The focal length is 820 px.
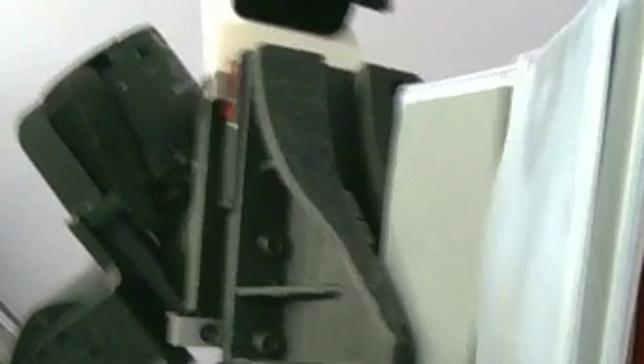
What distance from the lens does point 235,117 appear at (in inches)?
10.57

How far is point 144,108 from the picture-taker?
331mm

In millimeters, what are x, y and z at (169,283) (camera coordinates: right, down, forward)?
(-61, 42, 341)

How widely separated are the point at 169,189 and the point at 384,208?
5.18 inches

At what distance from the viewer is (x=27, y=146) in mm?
362

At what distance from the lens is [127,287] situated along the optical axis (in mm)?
339

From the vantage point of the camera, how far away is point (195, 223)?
0.889 feet

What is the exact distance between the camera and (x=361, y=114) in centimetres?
26.2

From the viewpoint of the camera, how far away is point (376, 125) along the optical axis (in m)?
0.255

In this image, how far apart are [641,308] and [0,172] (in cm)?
68.9

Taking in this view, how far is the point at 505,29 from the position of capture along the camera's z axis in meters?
0.622

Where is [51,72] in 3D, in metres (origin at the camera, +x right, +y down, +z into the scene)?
(-0.206, -0.082, 0.680)

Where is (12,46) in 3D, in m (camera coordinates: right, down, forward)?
(-0.235, -0.102, 0.681)

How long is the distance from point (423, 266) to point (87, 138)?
19.3 cm

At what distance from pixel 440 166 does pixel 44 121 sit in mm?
218

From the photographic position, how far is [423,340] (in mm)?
184

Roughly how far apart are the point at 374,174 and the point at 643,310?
0.159 metres
